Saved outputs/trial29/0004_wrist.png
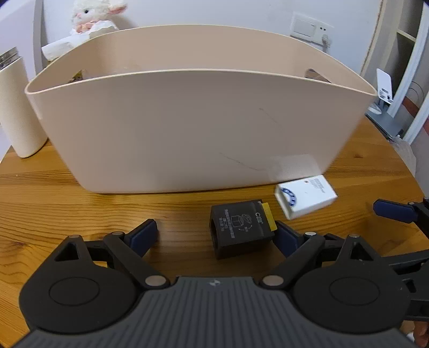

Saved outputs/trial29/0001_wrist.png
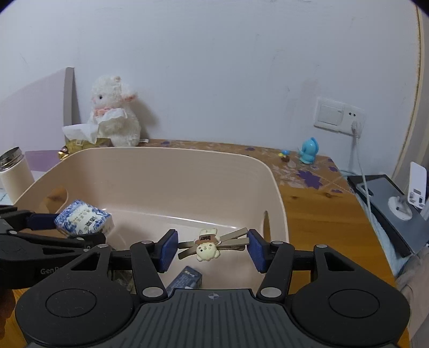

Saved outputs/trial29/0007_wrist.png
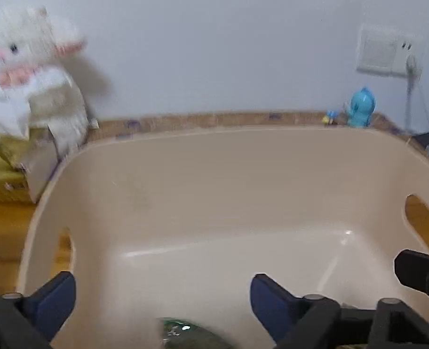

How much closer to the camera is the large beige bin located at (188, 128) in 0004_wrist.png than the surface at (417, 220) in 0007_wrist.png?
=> 261 mm.
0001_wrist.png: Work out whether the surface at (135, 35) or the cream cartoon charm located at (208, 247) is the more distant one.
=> The surface at (135, 35).
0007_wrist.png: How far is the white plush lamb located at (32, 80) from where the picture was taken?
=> 393 mm.
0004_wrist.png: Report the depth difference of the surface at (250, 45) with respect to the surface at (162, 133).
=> 128 mm.
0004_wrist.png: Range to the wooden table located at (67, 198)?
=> 155 mm.
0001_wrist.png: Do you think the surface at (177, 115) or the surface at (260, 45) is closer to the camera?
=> The surface at (260, 45).
